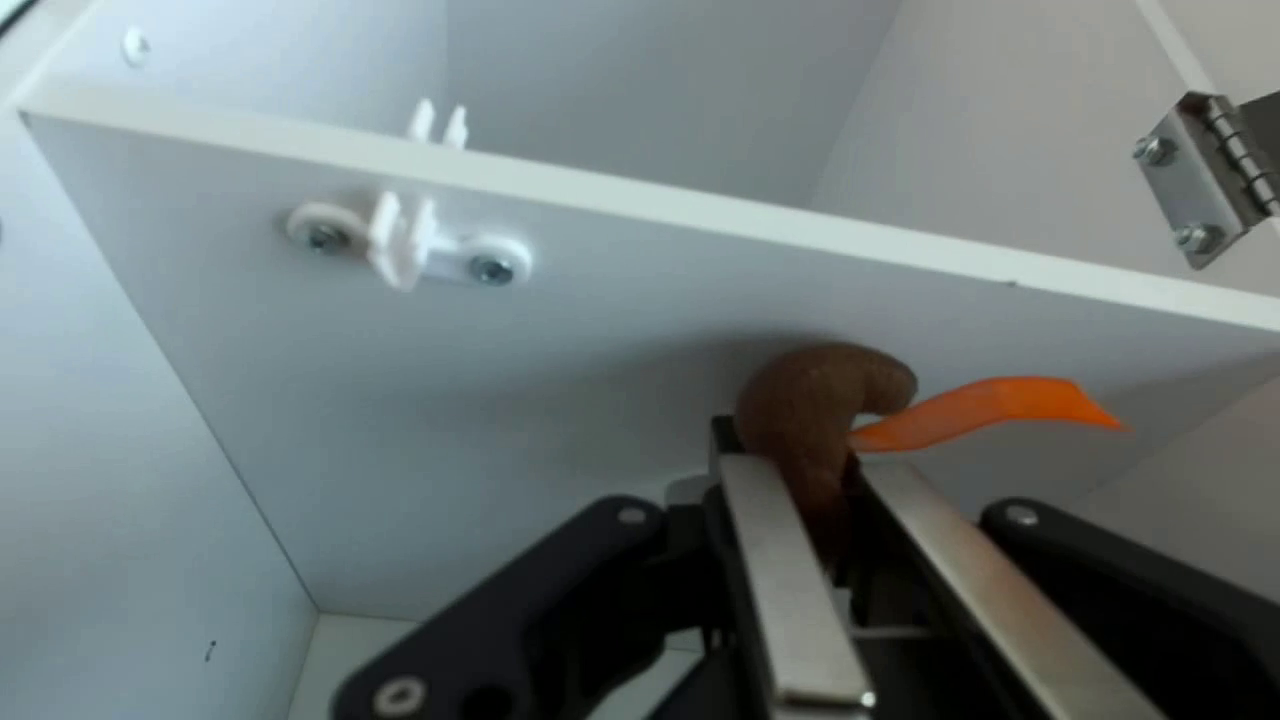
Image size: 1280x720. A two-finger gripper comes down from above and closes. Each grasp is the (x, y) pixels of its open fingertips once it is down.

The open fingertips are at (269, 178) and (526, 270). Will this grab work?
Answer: Yes

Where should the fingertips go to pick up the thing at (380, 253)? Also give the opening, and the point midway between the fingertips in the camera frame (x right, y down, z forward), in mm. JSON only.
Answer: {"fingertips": [[321, 220], [501, 237]], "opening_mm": 31, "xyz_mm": [-40, -24, 128]}

